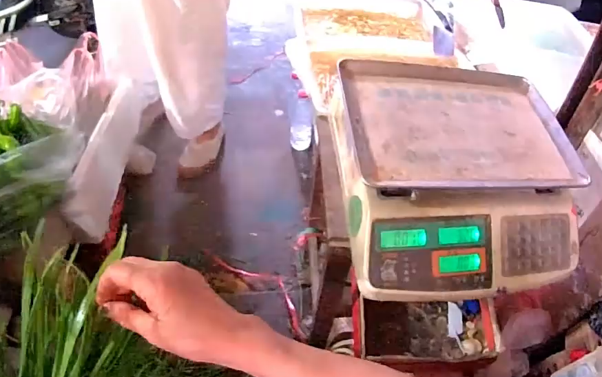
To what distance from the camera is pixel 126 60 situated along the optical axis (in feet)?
3.56

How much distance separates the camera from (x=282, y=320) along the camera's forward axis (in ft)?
3.01

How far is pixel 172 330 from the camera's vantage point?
31.4 centimetres

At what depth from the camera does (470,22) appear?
36.43 inches

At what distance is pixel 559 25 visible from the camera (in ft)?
2.57

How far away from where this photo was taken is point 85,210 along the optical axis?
0.85 m

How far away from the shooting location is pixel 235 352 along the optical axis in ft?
1.03

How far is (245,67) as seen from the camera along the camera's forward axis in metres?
1.58

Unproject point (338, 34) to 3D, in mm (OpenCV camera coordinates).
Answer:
(89, -355, 933)

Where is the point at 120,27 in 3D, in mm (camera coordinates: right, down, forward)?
(-443, -403, 930)

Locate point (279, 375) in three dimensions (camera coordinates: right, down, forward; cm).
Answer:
(-1.6, 15.1, 31.9)

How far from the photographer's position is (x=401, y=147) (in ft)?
1.58
